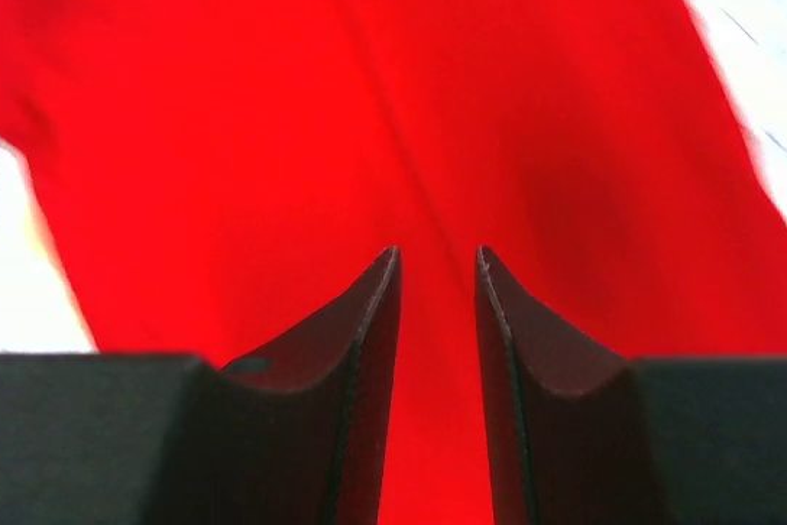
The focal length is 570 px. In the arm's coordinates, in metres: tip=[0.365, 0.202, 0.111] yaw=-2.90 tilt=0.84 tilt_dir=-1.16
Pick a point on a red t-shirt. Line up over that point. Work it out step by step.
Red t-shirt: at (282, 57)
Going straight down, the gripper lands at: (480, 222)
Gap right in the image: about -0.090 m
Gap up in the image: about 0.073 m
Image right, in the arm's axes = (cos(yaw), sin(yaw)) = (cos(-2.90), sin(-2.90)) = (-0.971, -0.239)
Image up, in the arm's axes = (-sin(yaw), cos(yaw)) = (0.239, -0.971)
Move = gap right * image right + gap up * image up = -0.090 * (-0.971, -0.239) + 0.073 * (0.239, -0.971) = (0.105, -0.049) m
New position = tip + move = (0.365, 0.202) + (0.105, -0.049) = (0.470, 0.153) m
Length of the move = sqrt(0.105^2 + (-0.049)^2) = 0.116 m
Already lined up (within 0.02 m)? 0.116 >= 0.02, so no
